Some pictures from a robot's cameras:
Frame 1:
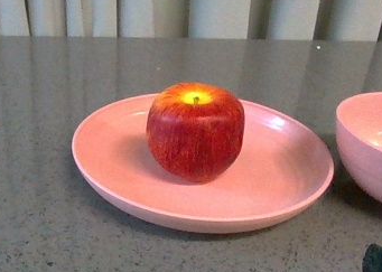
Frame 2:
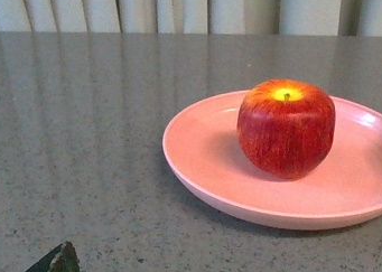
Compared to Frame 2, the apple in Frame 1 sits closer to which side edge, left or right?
Left.
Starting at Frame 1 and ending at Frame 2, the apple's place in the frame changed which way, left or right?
Right.
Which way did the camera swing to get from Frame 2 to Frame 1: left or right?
Right.
